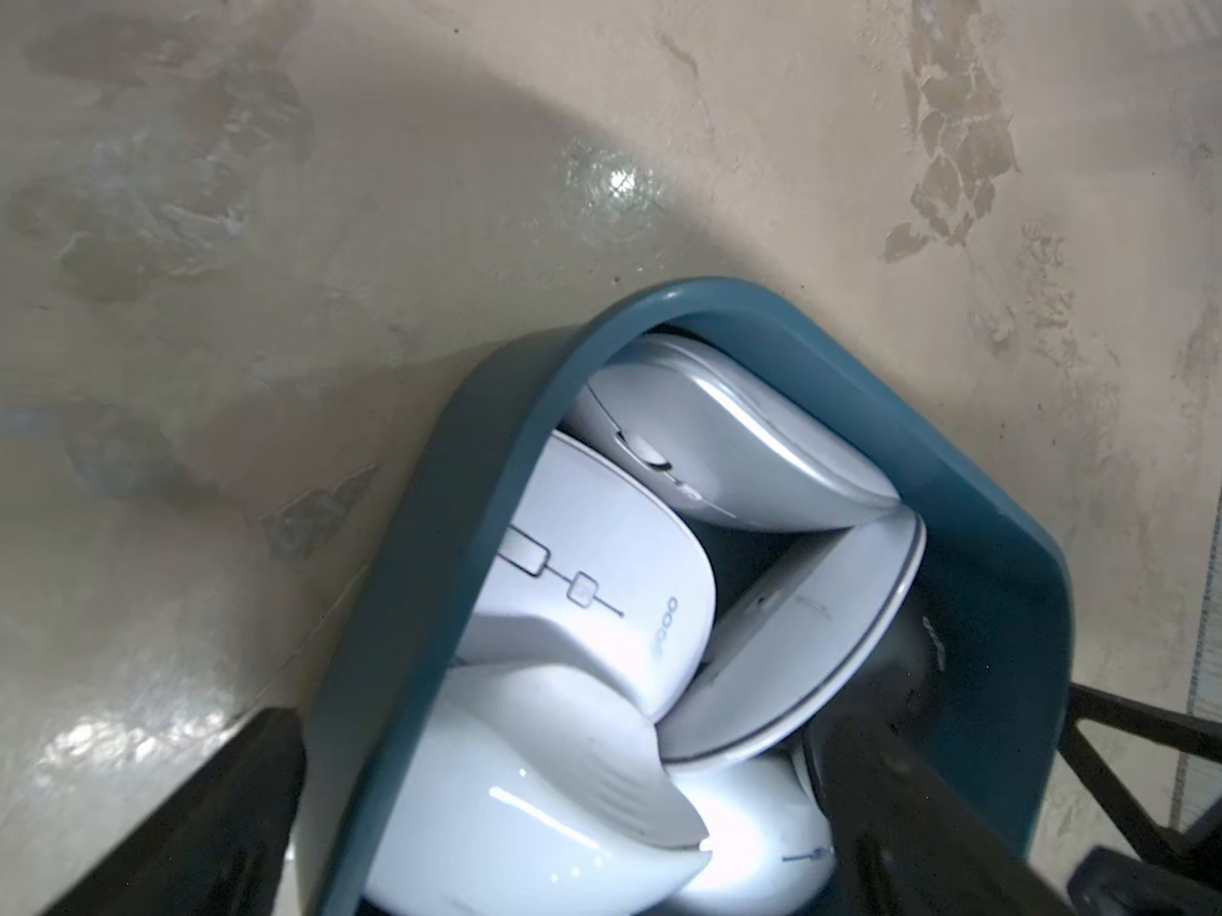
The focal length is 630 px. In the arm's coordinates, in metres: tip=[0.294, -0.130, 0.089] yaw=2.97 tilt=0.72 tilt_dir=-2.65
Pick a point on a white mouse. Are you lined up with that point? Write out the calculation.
White mouse: at (528, 811)
Where the gripper would land if lowered straight down: (407, 591)
Error right in the image ≈ 0.004 m
Error up in the image ≈ -0.025 m
Image right, in the arm's axes = (cos(yaw), sin(yaw)) = (cos(2.97), sin(2.97)) = (-0.985, 0.171)
Image up, in the arm's axes = (-sin(yaw), cos(yaw)) = (-0.171, -0.985)
Move = error right × image right + error up × image up = 0.004 × (-0.985, 0.171) + (-0.025) × (-0.171, -0.985) = (0.000, 0.025) m
New position = tip + move = (0.294, -0.130) + (0.000, 0.025) = (0.294, -0.105) m
Distance to move = √(0.000² + 0.025²) = 0.025 m
Lined up (within 0.02 m)? 0.025 ≥ 0.02, so no
